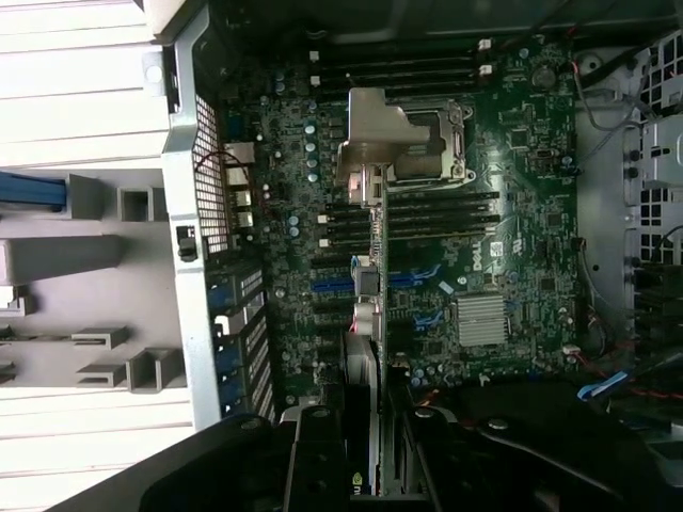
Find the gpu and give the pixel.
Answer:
(365,268)

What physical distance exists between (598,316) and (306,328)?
268mm

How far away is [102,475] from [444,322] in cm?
36.9

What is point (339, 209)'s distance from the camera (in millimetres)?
372

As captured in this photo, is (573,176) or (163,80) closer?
(163,80)

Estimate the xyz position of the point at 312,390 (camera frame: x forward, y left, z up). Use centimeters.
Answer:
(38.9, 2.6, -12.0)

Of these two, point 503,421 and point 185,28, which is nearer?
point 503,421

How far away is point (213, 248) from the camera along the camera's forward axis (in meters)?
0.304

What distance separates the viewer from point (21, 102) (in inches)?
15.18

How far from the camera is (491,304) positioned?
0.378m

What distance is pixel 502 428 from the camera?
100 millimetres

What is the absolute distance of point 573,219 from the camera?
1.235 feet

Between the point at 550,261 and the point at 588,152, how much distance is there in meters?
0.104

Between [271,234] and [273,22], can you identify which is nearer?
[273,22]

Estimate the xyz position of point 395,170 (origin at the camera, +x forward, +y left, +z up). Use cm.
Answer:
(36.8, -4.8, 8.0)

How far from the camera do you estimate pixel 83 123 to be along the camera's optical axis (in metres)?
0.387

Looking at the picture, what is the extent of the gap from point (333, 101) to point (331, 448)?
1.081 ft

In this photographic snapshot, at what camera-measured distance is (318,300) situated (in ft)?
1.255
